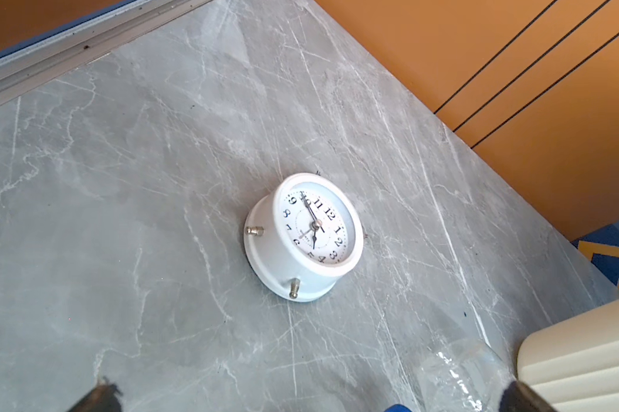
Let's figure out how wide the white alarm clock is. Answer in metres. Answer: 0.092
